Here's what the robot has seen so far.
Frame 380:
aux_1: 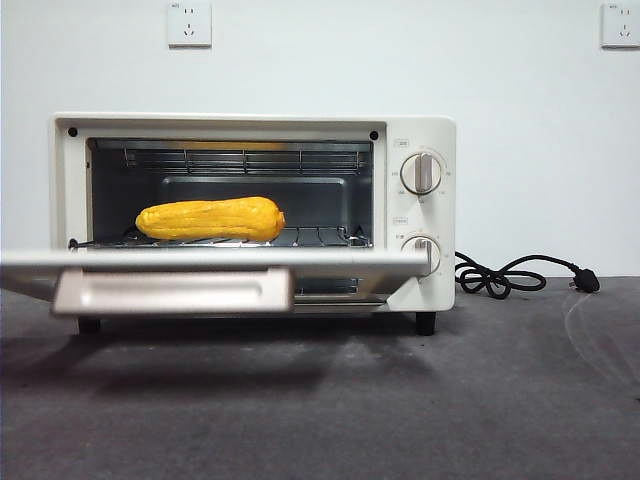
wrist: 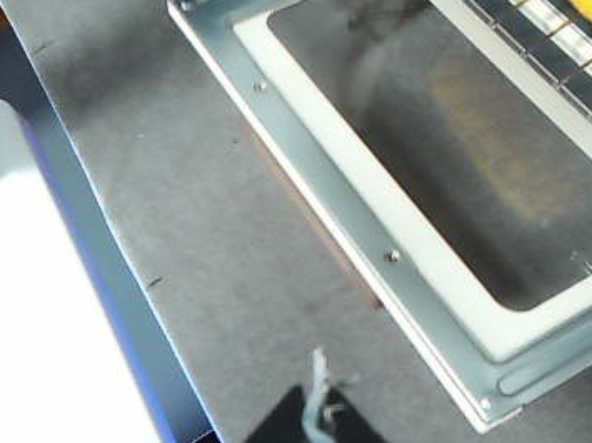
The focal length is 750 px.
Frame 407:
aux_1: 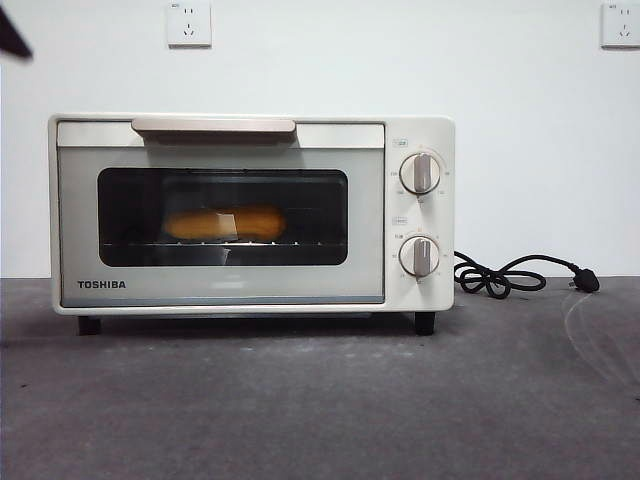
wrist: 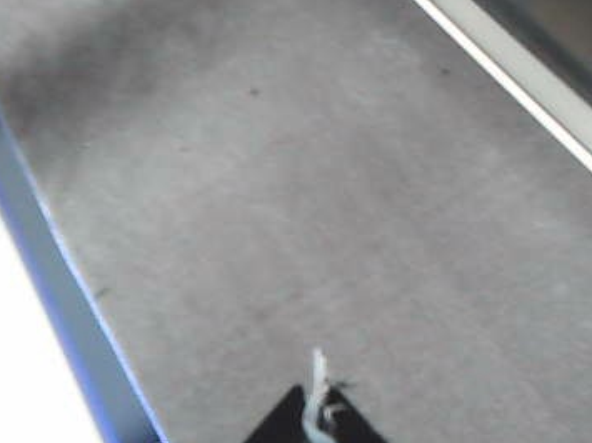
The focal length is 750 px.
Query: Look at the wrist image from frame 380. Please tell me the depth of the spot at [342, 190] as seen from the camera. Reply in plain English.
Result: The spot at [342, 190] has a depth from the camera of 328 mm.
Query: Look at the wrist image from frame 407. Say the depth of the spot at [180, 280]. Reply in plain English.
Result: Measured from the camera, the spot at [180, 280] is 438 mm away.
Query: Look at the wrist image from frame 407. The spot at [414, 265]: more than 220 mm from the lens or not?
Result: yes
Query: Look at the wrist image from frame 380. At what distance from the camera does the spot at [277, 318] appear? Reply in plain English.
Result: From the lens, the spot at [277, 318] is about 420 mm away.
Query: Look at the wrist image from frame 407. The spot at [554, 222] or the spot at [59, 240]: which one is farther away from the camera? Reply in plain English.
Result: Comparing the spot at [554, 222] with the spot at [59, 240], the object at greater depth is the spot at [59, 240].
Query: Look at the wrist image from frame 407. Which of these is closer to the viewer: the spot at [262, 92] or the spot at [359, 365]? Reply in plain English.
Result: Between the spot at [262, 92] and the spot at [359, 365], the lens is nearest to the spot at [359, 365].
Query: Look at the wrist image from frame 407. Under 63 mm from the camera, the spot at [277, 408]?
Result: no
